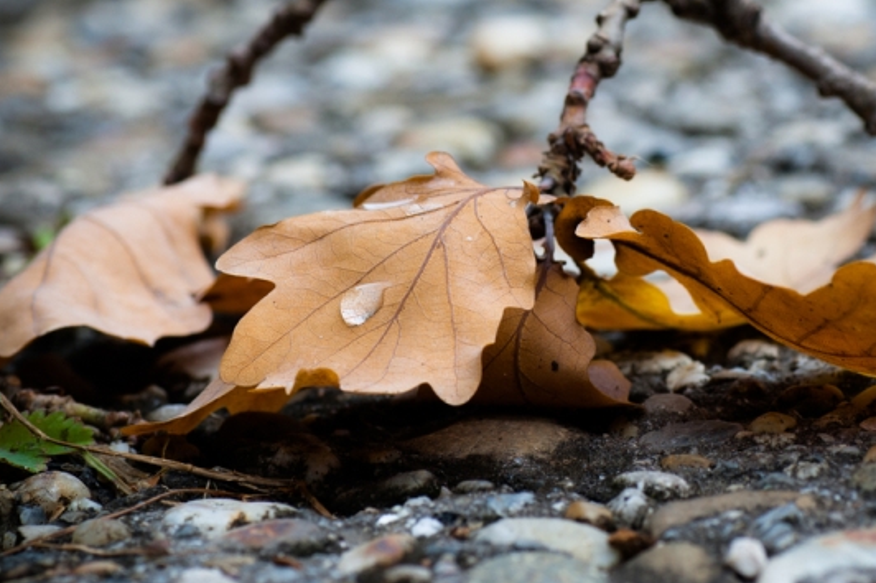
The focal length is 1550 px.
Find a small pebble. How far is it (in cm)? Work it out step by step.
Location: (554, 539)
Opposite edges: (478, 531), (616, 552)
Apparent size = sqrt((616 - 478)^2 + (552 - 531)^2) = 140 px
Real size: about 2.1 cm
Depth = focal length * real size / apparent size = 1550 * 2.1 / 140 = 23.2 cm
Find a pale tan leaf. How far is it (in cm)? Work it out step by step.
Location: (412, 272)
Opposite edges: (221, 364), (527, 239)
Apparent size = sqrt((527 - 221)^2 + (364 - 239)^2) = 331 px
Real size: about 5.5 cm
Depth = focal length * real size / apparent size = 1550 * 5.5 / 331 = 25.8 cm
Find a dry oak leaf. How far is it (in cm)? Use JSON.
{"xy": [853, 310], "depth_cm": 25.6}
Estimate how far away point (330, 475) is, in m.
0.27
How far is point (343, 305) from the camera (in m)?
0.26
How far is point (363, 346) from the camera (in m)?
0.25
